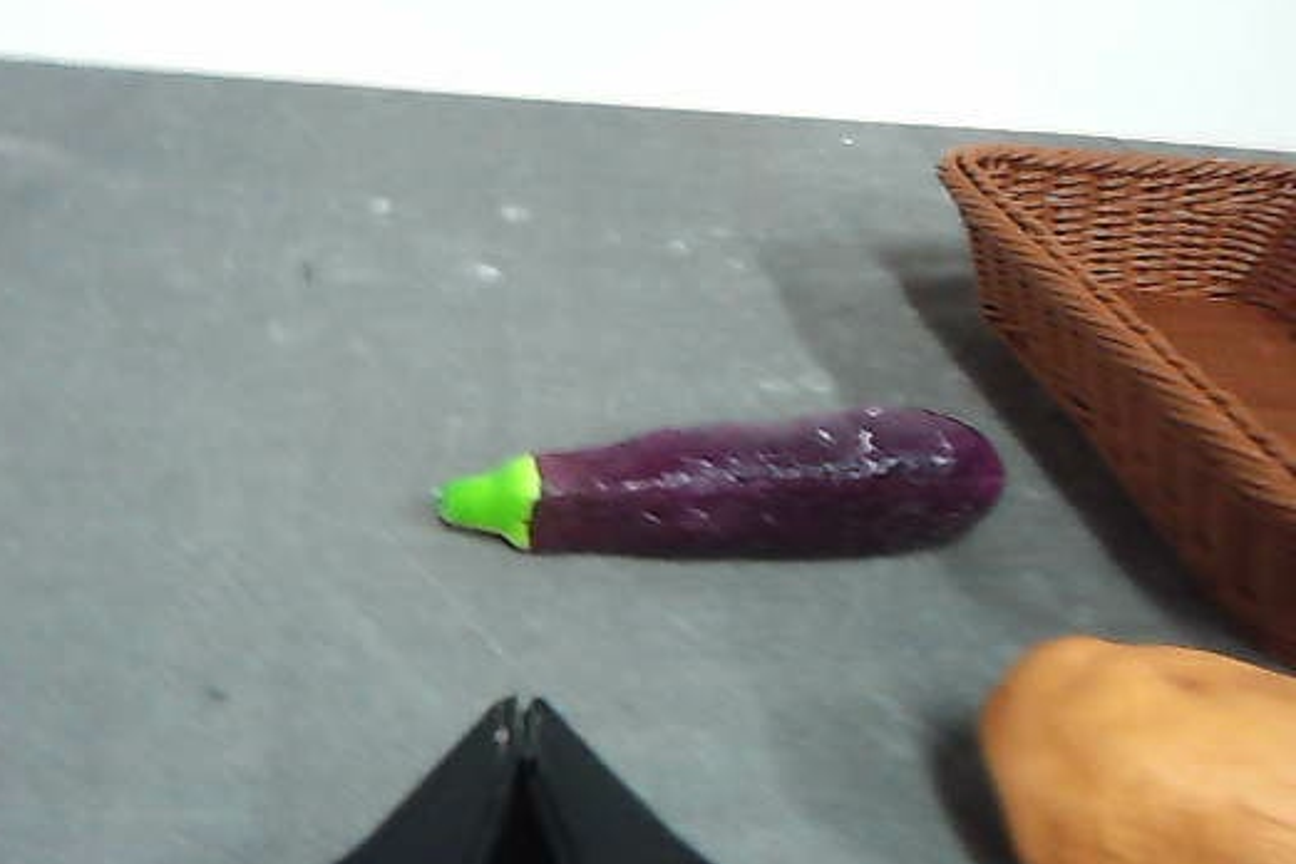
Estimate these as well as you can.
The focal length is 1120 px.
Of the two, the potato at pixel x=1153, y=793 and the eggplant at pixel x=765, y=485, the one nearest the camera is the potato.
The estimated width of the eggplant at pixel x=765, y=485 is 0.04 meters.
Lengthwise, the eggplant at pixel x=765, y=485 comes in at around 0.17 meters.
